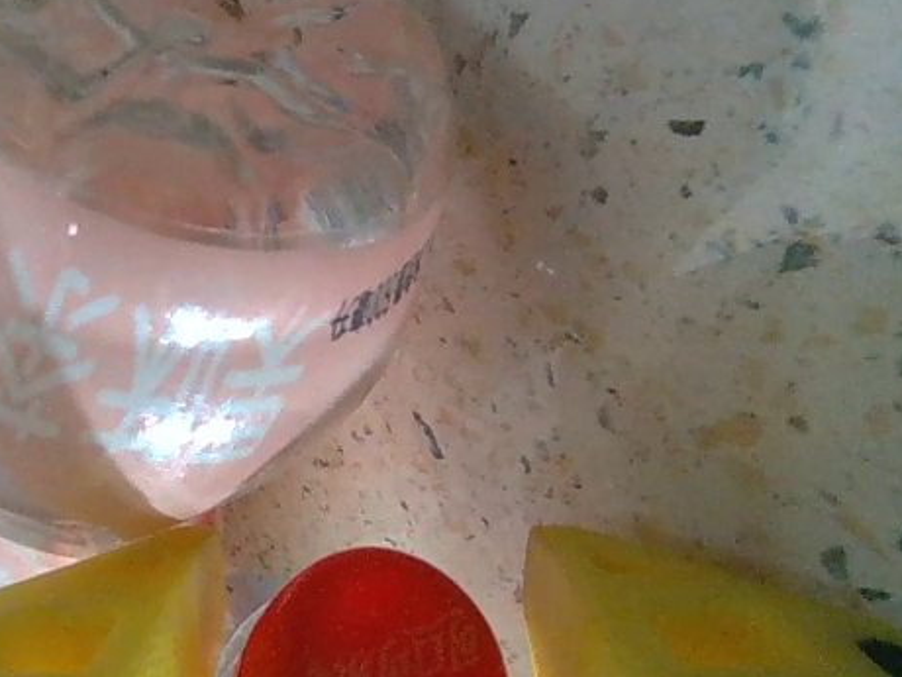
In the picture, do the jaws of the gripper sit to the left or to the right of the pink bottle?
right
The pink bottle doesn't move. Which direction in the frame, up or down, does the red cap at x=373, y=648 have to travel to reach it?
up
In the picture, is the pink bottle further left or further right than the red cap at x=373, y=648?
left
